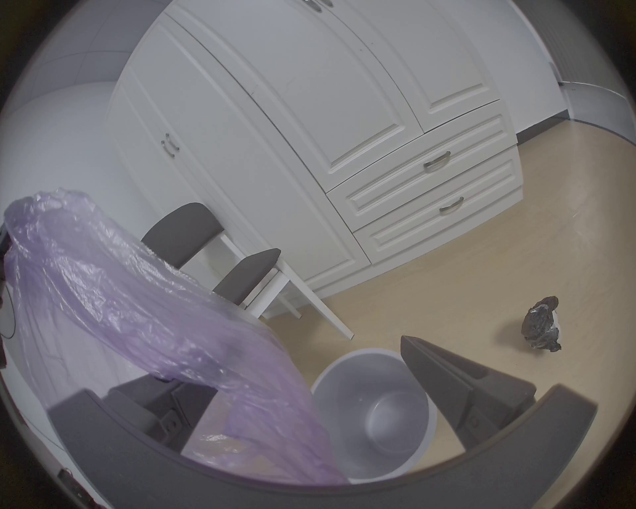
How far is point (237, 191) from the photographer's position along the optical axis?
625 millimetres

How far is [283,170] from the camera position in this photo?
22.28 inches

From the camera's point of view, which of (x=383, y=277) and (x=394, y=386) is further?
(x=383, y=277)

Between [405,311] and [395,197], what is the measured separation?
1.329 feet

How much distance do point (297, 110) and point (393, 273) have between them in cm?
73.3

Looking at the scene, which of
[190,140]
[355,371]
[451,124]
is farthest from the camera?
[190,140]

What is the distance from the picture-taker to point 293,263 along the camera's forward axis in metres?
0.789

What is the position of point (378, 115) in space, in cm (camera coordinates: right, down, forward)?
(19.1, -43.5, 42.9)

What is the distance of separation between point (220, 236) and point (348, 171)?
1.937 ft

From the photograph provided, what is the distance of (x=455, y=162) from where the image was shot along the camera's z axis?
0.450 meters

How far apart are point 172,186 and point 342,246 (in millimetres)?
855

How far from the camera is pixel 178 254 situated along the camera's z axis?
566 millimetres

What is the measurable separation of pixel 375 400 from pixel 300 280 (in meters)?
0.395

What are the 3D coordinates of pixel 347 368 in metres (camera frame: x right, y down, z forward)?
(0.060, 0.226, 0.304)

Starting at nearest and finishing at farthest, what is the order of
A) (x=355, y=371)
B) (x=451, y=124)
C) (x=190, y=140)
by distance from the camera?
(x=355, y=371), (x=451, y=124), (x=190, y=140)

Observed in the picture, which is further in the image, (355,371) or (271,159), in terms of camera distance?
(271,159)

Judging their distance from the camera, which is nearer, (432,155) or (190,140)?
(432,155)

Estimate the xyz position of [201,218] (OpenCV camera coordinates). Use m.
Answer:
(-0.489, -0.152, 0.629)

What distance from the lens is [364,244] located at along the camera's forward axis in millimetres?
686

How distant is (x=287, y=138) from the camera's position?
0.503 meters

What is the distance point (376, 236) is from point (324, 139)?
403mm

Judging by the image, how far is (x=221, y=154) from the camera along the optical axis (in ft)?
1.791

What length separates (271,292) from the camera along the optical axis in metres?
0.440
